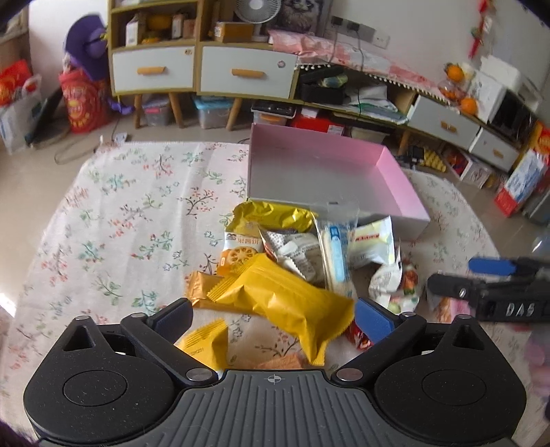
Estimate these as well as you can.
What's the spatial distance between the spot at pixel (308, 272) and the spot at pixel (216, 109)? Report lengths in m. 1.002 m
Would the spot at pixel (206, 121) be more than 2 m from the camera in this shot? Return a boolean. false
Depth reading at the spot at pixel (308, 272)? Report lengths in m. 0.238 m
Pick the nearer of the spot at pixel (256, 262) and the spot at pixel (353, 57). the spot at pixel (256, 262)
